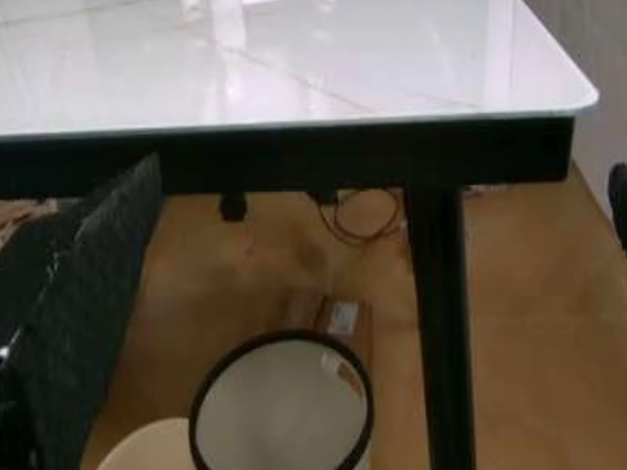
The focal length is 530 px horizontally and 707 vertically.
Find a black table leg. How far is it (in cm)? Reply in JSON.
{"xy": [434, 210], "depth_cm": 43.2}
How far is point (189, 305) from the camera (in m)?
1.51
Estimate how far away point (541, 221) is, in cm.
168.4
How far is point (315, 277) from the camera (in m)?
1.57
